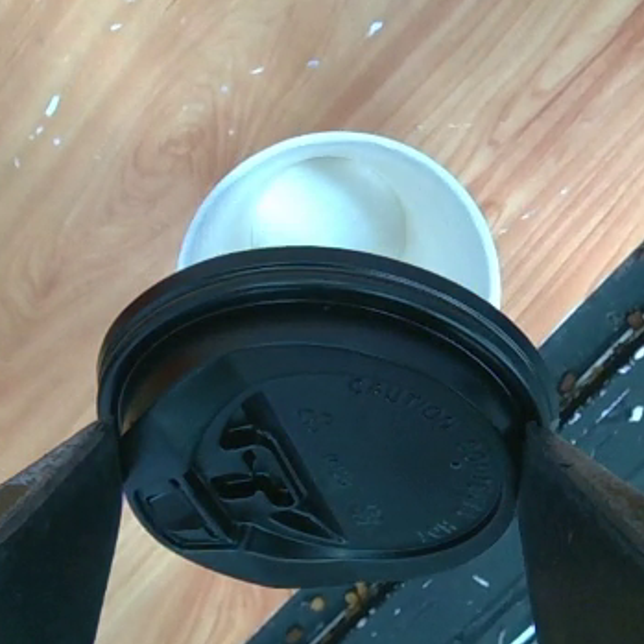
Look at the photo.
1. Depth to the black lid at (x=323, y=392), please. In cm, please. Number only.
13.8
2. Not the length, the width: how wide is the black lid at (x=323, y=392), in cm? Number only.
8.3
